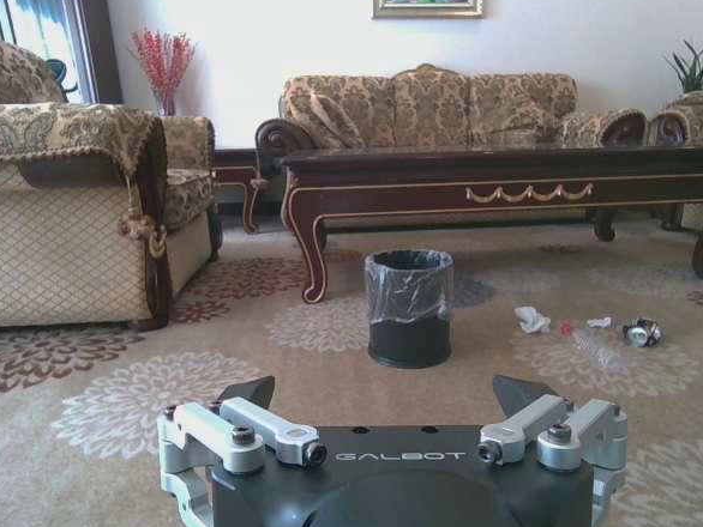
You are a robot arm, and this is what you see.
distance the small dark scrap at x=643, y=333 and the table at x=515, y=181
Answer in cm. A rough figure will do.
64 cm
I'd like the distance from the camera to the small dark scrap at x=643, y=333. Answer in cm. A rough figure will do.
125 cm
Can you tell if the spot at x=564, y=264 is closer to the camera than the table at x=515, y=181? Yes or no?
no
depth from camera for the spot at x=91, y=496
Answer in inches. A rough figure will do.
31 in
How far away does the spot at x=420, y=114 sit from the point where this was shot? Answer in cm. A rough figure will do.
326 cm
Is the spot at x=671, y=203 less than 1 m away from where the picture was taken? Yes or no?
no
